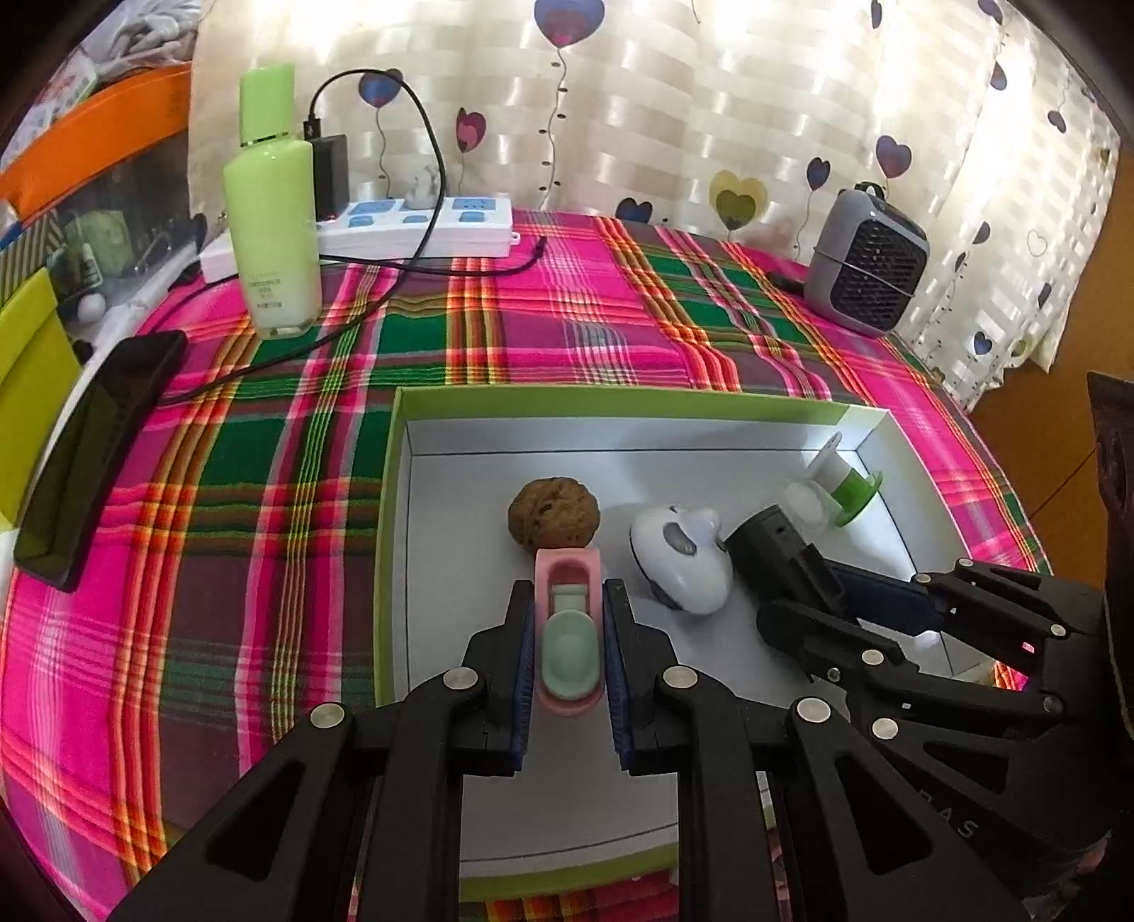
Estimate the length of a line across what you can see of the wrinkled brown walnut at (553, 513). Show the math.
True size ≈ 2.9 cm
Edges: (508, 521), (597, 507)
Apparent size = √((597 - 508)² + (521 - 507)²) = 90 px
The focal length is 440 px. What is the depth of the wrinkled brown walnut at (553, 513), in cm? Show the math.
Depth = focal length × true size / apparent size = 440 × 2.9 / 90 = 14.2 cm
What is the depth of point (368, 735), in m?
0.065
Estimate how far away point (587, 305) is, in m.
0.255
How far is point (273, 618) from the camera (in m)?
0.115
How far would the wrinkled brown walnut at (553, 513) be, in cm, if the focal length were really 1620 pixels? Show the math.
Depth = focal length × true size / apparent size = 1620 × 2.9 / 90 = 52.2 cm
